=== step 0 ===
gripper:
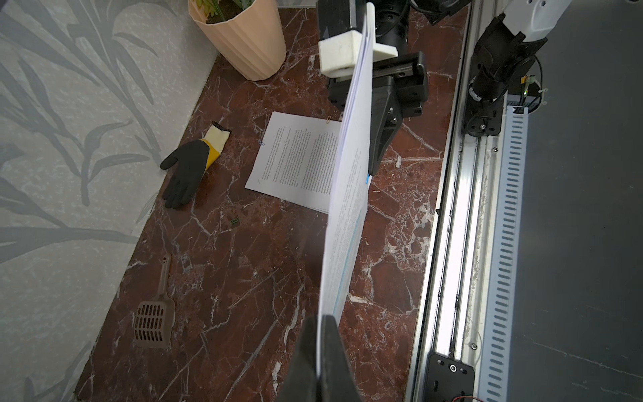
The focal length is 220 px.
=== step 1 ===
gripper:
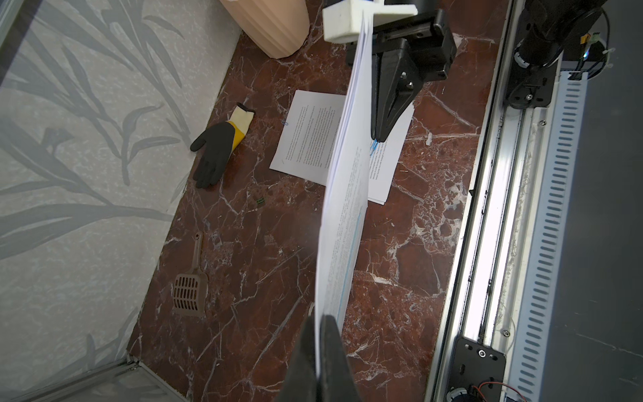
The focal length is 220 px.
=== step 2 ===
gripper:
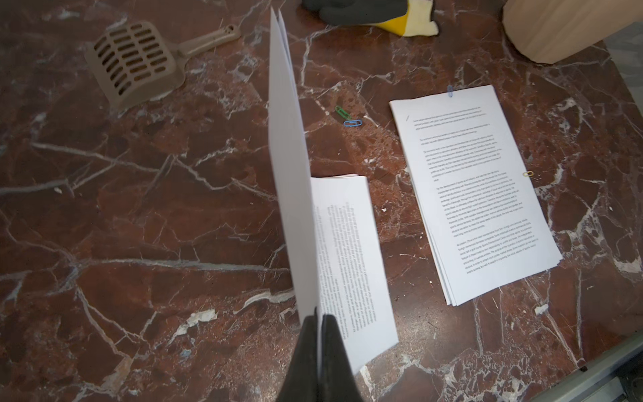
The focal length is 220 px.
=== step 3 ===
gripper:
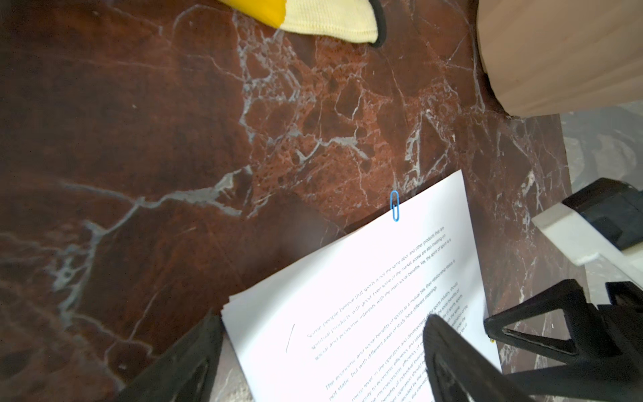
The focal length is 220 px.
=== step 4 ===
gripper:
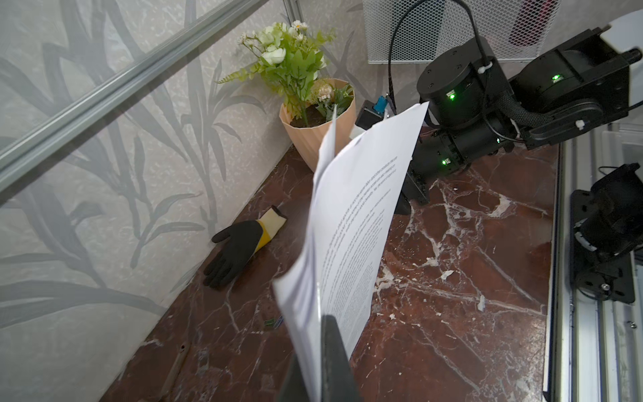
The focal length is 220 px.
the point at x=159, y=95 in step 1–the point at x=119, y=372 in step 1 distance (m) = 0.690
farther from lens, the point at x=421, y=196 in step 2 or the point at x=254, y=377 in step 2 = point at x=421, y=196 in step 2
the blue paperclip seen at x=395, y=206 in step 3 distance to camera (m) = 0.162
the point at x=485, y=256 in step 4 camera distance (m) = 0.443
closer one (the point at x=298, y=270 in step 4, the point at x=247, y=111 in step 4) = point at x=298, y=270 in step 4
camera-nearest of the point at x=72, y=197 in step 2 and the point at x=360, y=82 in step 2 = point at x=72, y=197 in step 2
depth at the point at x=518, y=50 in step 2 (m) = 0.436
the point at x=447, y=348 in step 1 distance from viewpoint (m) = 0.391
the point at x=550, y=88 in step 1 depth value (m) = 0.408
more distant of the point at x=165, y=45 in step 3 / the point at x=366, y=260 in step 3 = point at x=366, y=260 in step 3
